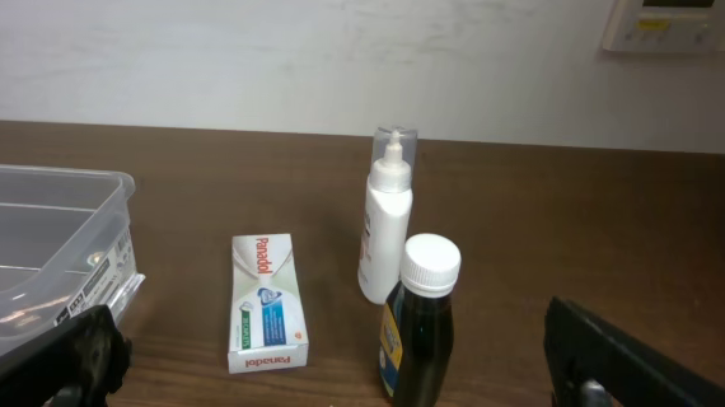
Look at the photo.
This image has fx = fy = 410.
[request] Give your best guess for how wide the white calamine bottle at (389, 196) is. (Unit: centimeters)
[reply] ~3.0 cm
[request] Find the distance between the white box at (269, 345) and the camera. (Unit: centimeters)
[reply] ~26.4 cm
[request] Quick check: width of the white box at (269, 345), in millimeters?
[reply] ~48 mm
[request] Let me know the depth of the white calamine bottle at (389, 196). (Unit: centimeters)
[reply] ~28.6 cm
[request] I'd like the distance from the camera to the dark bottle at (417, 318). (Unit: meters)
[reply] ~0.216 m
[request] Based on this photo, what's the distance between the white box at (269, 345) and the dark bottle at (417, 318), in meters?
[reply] ~0.102 m
